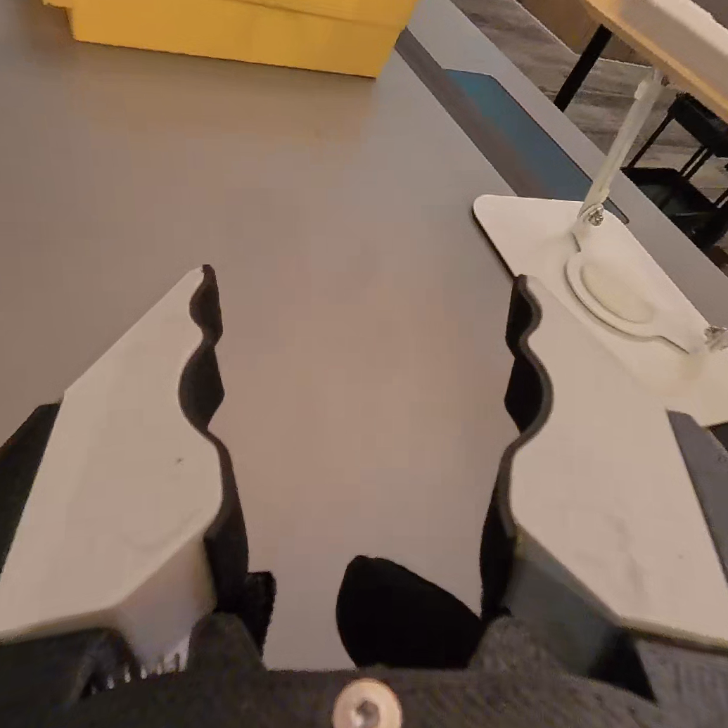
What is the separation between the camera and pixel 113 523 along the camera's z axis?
72 millimetres

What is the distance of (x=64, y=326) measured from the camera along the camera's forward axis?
26.5 centimetres

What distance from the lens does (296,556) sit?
23.8cm

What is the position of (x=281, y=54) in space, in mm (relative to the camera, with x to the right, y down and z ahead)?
(-72, -268, 471)

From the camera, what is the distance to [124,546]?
6.9 cm

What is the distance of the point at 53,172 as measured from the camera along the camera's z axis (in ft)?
1.046

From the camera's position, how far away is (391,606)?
0.234m

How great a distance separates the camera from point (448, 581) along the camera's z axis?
0.832ft

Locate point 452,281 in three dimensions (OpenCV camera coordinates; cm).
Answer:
(5.9, -5.8, 38.2)

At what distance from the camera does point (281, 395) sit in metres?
0.282

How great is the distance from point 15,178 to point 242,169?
0.442 feet

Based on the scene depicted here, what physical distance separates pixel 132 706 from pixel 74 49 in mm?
471

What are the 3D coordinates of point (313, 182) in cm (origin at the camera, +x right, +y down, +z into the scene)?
(-3.7, -13.1, 39.7)

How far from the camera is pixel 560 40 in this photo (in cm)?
312.9
